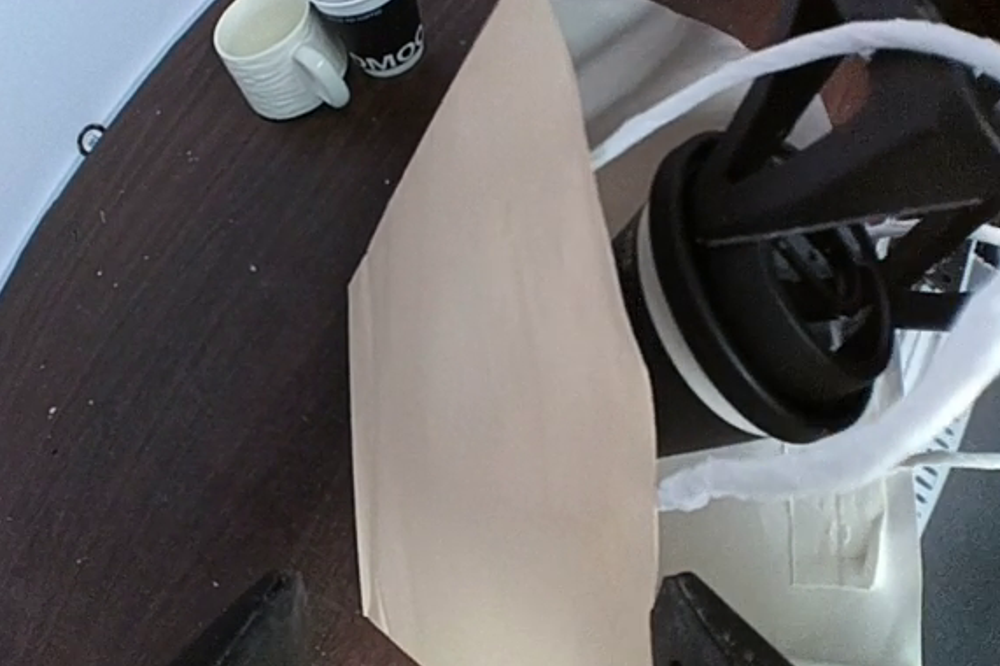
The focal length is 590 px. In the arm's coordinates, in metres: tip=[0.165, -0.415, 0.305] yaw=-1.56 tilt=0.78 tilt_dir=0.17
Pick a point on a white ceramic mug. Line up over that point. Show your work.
White ceramic mug: at (281, 56)
Where the gripper would land: (547, 531)
Error right in the image ≈ -0.193 m
Error up in the image ≈ 0.342 m
Image right, in the arm's axes = (cos(yaw), sin(yaw)) = (cos(-1.56), sin(-1.56)) = (0.011, -1.000)
Image up, in the arm's axes = (-sin(yaw), cos(yaw)) = (1.000, 0.011)
Move = error right * image right + error up * image up = -0.193 * (0.011, -1.000) + 0.342 * (1.000, 0.011) = (0.340, 0.197) m
Target = tip + move = (0.165, -0.415) + (0.340, 0.197) = (0.505, -0.218) m
Length of the move = sqrt(0.340^2 + 0.197^2) = 0.393 m
Lined up before moving (within 0.02 m)? 0.393 >= 0.02, so no
